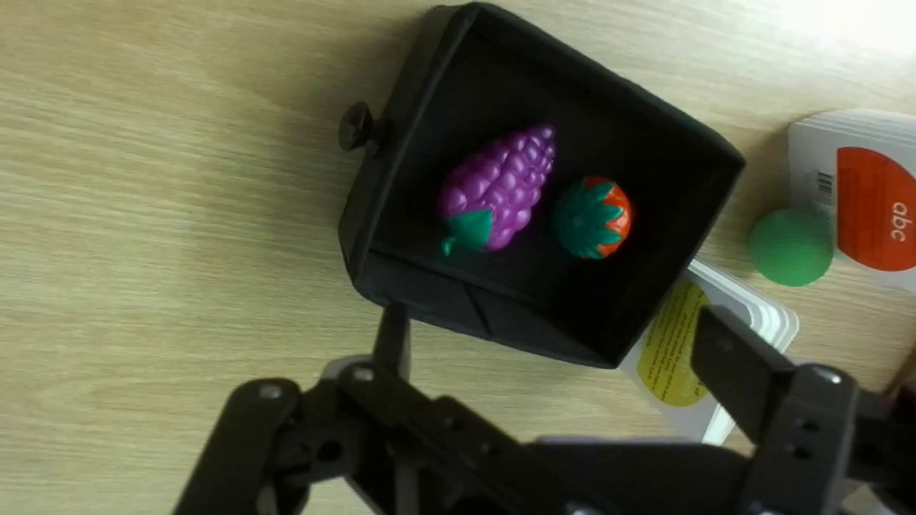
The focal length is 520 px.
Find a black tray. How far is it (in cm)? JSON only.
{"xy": [430, 293], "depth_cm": 28.5}
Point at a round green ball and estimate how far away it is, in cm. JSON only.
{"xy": [791, 246], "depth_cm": 34.5}
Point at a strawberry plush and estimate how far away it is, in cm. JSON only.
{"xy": [600, 215], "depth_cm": 28.6}
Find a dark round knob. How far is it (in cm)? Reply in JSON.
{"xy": [356, 127], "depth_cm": 23.5}
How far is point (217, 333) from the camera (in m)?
0.310
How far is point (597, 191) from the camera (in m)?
0.290
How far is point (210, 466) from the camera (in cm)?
8.7
